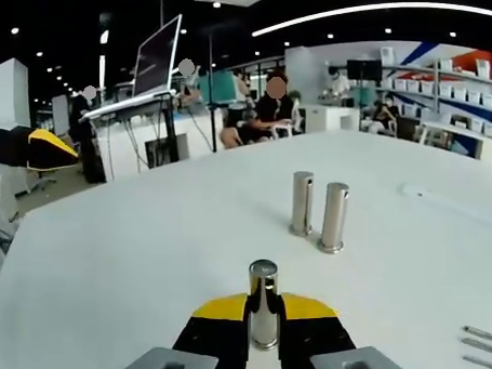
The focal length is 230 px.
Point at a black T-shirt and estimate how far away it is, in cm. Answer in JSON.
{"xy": [270, 109], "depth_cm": 234.5}
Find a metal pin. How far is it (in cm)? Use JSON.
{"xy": [301, 226], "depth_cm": 22.9}
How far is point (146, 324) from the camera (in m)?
0.132
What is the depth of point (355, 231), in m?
0.233
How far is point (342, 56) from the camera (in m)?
4.551
